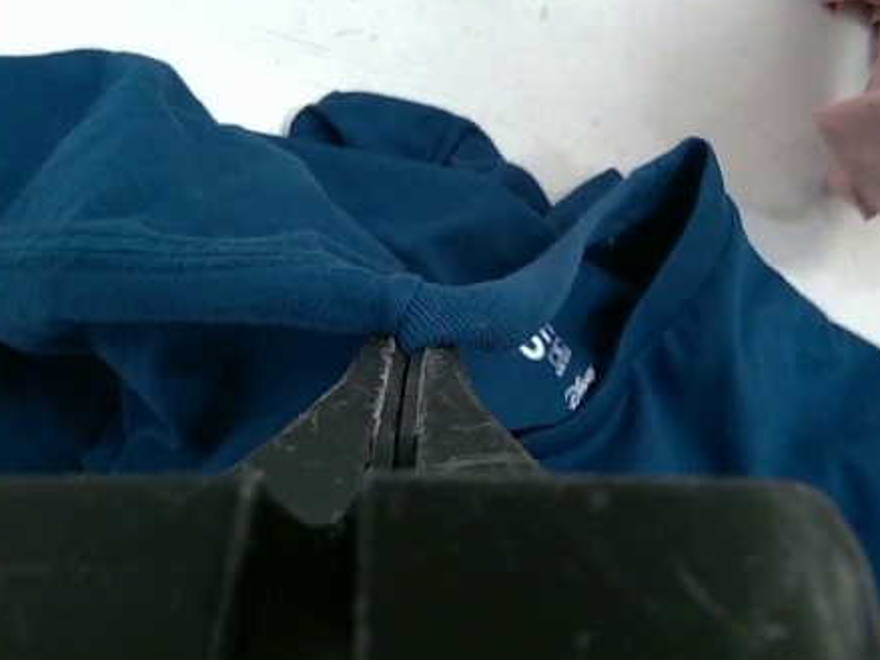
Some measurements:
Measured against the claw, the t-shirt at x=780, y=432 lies right.
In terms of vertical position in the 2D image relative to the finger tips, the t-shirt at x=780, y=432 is further down.
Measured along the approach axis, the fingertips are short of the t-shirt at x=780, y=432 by 0.037 metres.
